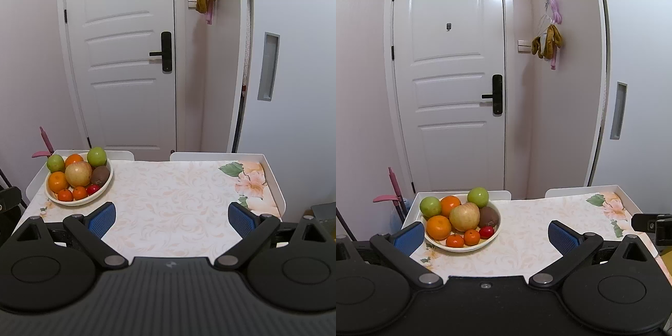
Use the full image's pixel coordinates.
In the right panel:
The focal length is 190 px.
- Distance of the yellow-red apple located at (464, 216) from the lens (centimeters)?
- approximately 40.2 cm
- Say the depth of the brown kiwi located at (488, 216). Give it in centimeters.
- approximately 44.3 cm
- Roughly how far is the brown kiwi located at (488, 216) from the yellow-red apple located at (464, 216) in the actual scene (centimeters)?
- approximately 6.6 cm
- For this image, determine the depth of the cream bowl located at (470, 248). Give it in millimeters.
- approximately 359 mm
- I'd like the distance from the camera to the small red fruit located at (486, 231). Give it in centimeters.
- approximately 41.0 cm
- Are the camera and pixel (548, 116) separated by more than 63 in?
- no
